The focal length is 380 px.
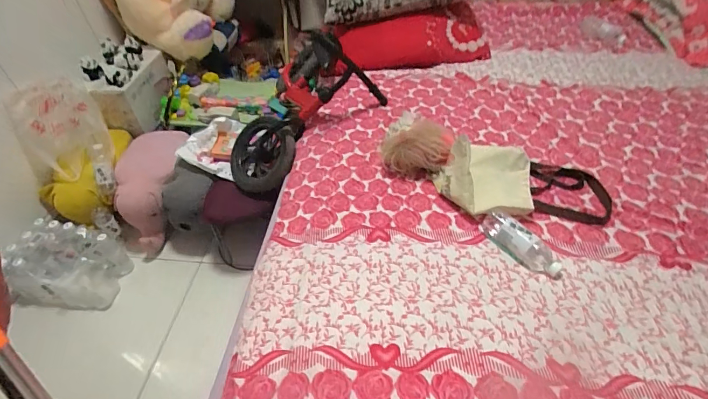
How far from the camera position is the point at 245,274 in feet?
4.678

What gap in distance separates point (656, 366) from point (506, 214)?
0.383 meters

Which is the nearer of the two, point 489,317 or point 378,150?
point 489,317

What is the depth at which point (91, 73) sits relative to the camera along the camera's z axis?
1539 mm

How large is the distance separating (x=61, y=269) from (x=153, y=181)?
1.372 ft

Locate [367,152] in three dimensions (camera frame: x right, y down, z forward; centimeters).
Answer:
(3.9, -14.1, 114.0)

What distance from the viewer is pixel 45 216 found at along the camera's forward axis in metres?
1.411

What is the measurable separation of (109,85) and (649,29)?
2.298m

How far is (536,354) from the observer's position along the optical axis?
0.688 metres

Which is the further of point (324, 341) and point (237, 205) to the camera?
point (237, 205)

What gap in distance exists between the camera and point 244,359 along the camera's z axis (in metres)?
0.722

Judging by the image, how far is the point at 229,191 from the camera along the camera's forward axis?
133.4cm

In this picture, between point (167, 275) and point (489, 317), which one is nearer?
point (489, 317)

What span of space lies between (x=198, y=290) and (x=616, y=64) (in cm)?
180.2

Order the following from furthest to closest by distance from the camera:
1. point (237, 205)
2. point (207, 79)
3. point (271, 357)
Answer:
point (207, 79), point (237, 205), point (271, 357)

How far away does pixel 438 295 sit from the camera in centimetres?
77.3

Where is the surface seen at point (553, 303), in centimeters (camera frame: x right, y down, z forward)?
(39.7, 20.7, 76.0)

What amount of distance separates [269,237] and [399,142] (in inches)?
16.28

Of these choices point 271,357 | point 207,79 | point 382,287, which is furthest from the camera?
point 207,79

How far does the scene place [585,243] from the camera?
0.859 metres

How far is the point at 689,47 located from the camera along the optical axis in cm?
150.2

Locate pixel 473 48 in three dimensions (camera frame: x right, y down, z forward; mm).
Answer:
(476, -602, 1521)

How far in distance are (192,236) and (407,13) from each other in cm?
118.9
